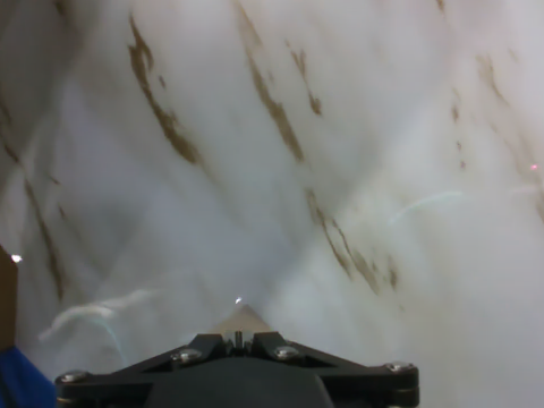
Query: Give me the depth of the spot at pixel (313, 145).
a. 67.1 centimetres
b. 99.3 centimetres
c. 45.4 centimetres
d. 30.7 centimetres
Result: d.
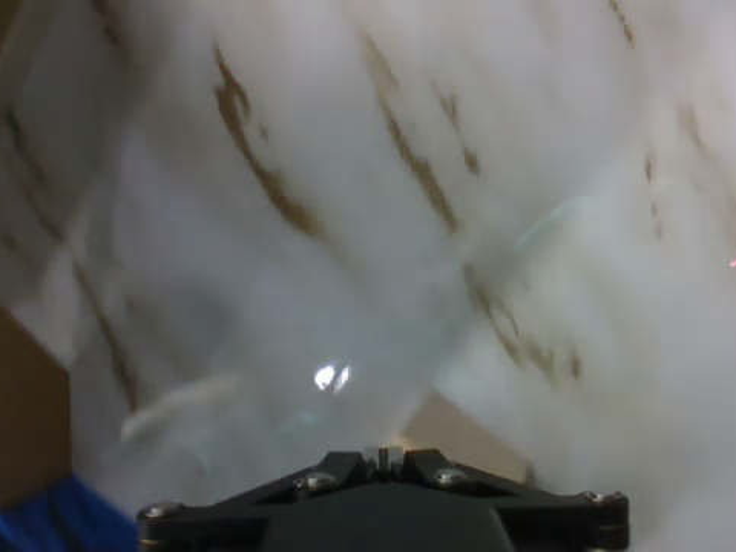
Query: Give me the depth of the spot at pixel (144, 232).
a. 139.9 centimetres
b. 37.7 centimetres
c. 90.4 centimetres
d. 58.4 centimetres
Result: b.
